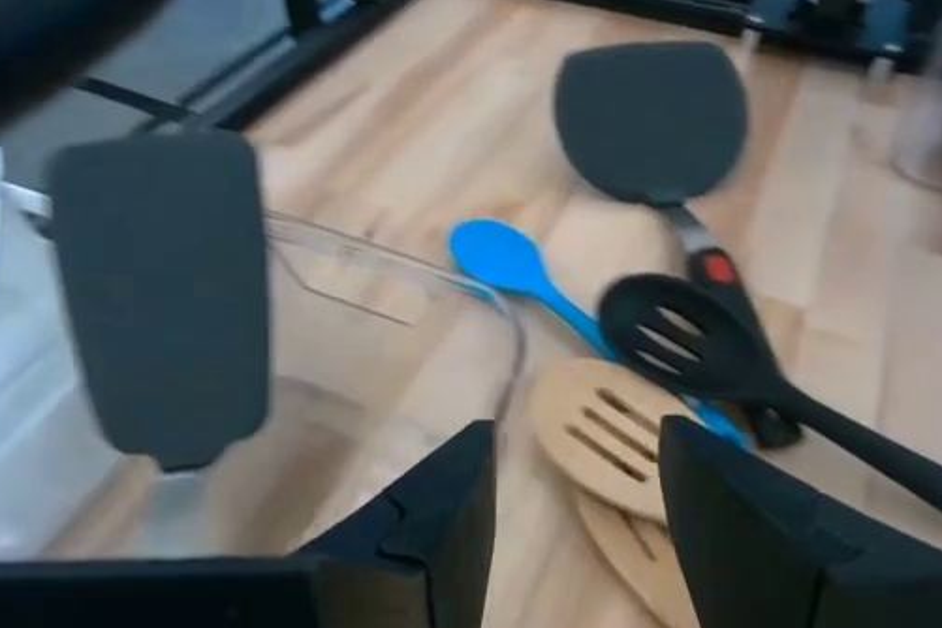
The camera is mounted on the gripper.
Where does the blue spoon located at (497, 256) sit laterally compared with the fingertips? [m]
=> left 0.029 m
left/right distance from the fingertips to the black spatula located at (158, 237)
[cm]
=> left 14.7 cm
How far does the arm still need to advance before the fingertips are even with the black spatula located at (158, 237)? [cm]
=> 12.5 cm
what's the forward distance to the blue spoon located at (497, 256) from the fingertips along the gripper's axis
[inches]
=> 9.7 in
